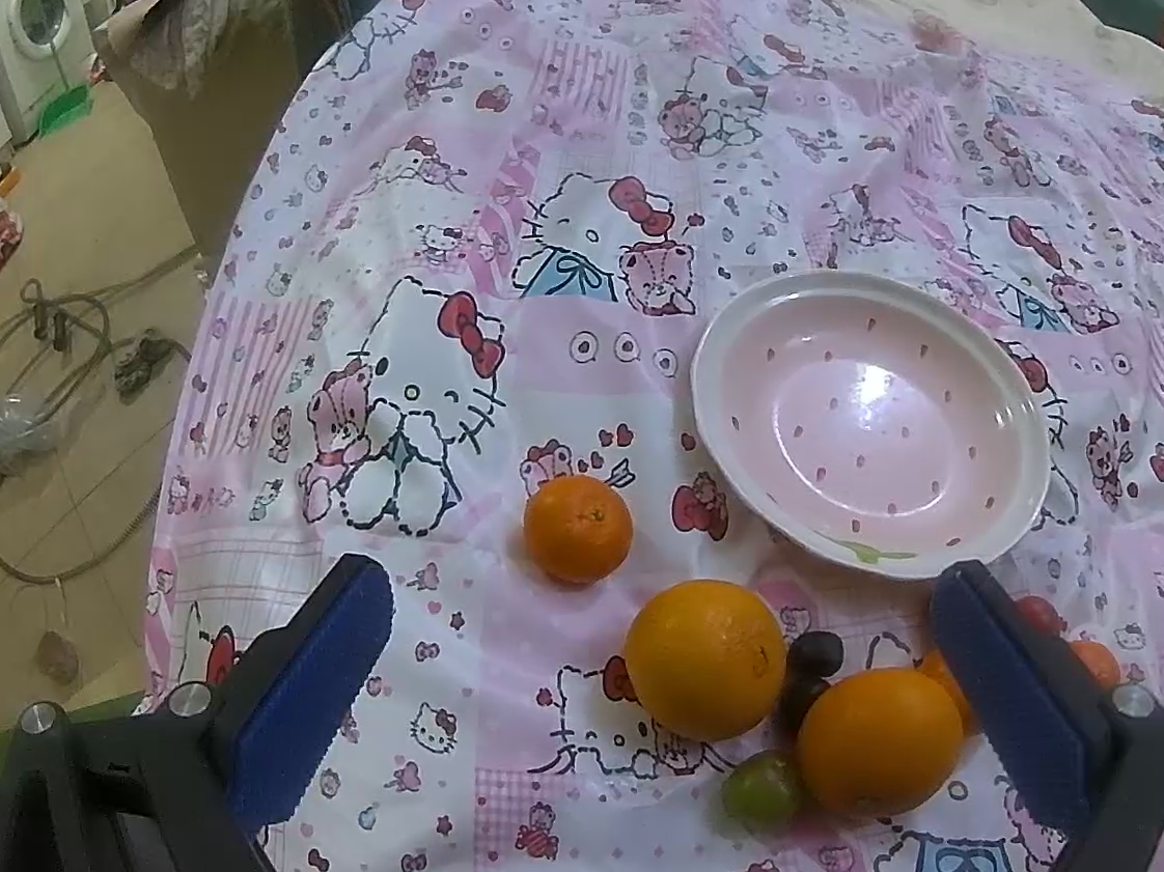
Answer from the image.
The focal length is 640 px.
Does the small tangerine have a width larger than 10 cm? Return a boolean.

False

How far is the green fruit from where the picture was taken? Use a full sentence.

The estimated depth of the green fruit from the camera is 19.3 cm.

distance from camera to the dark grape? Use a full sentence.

The z-distance from the camera to the dark grape is 23.9 cm.

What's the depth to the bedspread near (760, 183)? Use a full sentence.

The estimated depth of the bedspread from the camera is 43.3 cm.

